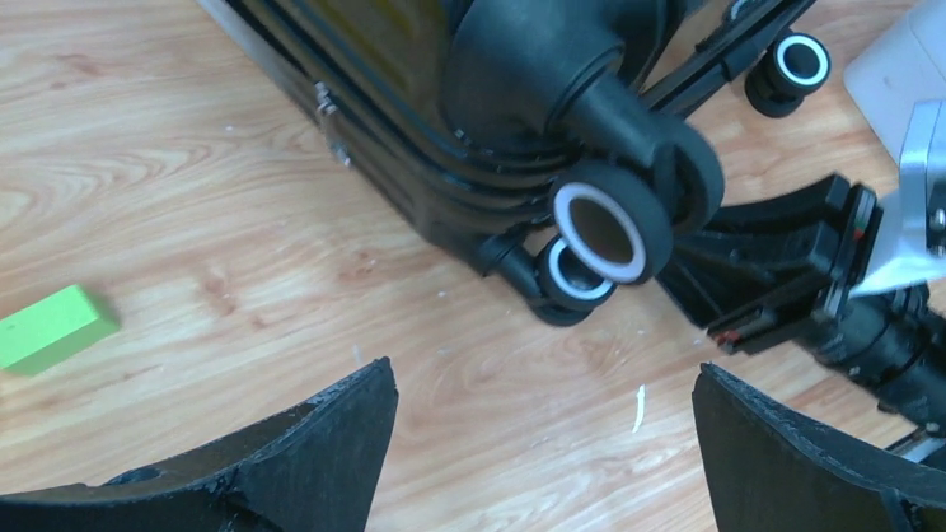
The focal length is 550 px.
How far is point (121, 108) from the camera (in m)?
0.356
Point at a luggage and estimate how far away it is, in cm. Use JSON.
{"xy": [477, 98], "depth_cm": 20.2}
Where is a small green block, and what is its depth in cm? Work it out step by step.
Pixel: (57, 325)
Edges: (38, 302), (65, 358)
Size in pixels = sqrt((65 - 38)^2 + (358 - 302)^2) = 62 px
True size: about 3.4 cm
Depth = focal length * true size / size in pixels = 550 * 3.4 / 62 = 30.2 cm
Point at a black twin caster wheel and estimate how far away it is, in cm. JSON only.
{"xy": [791, 73], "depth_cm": 45.0}
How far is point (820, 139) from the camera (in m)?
0.505
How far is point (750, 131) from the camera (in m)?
0.486
